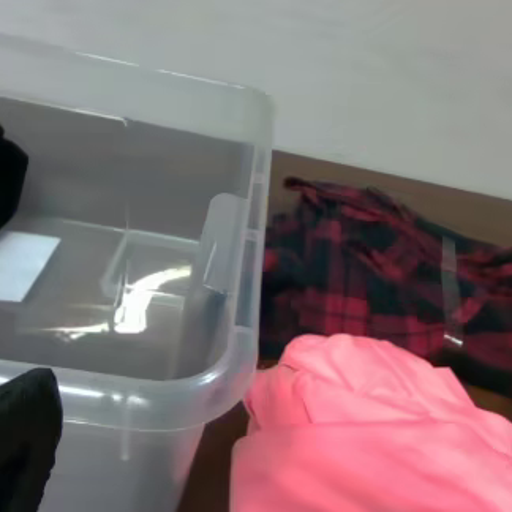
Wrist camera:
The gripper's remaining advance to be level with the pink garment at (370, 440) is 11.0 centimetres.
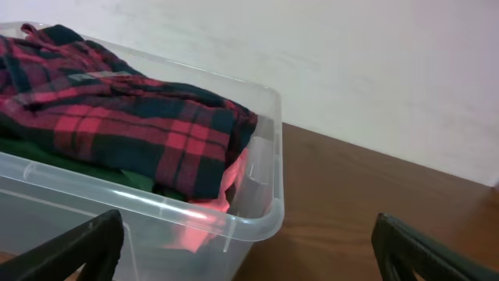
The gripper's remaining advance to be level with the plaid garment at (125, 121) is 11.4 centimetres.
